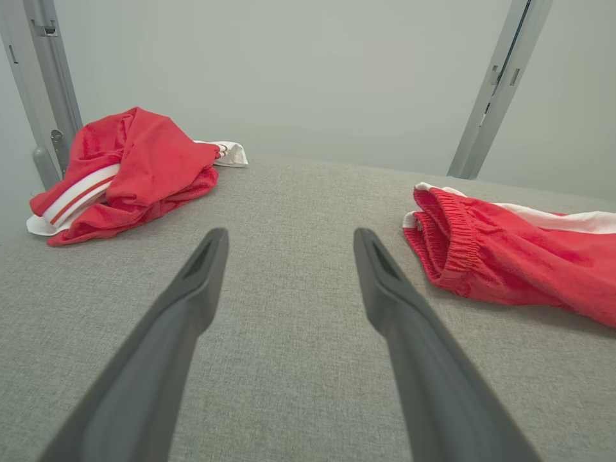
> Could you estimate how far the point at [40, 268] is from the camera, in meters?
0.244
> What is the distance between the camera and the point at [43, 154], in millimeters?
670
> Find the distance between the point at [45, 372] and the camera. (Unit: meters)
0.180
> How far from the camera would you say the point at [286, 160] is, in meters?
0.472
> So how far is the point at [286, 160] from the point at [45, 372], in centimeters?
37.5
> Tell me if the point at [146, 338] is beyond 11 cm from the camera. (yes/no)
No
